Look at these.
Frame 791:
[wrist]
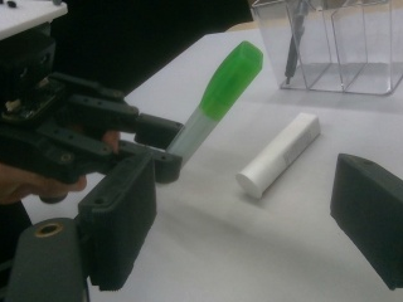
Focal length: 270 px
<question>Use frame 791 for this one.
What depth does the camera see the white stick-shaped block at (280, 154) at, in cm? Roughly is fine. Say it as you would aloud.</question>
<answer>Twenty-two centimetres</answer>
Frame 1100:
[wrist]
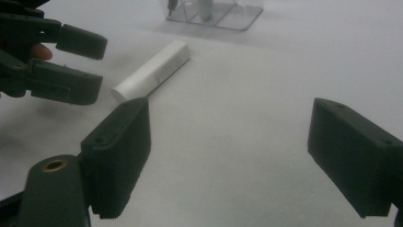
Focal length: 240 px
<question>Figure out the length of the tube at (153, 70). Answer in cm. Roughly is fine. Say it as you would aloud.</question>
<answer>Nine centimetres</answer>
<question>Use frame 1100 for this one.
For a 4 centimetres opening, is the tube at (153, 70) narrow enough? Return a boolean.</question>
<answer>True</answer>
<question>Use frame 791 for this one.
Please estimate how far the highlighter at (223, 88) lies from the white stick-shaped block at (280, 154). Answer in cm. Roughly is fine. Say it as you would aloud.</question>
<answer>Ten centimetres</answer>
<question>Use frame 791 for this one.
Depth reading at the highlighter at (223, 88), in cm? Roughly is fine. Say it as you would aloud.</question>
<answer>Fourteen centimetres</answer>
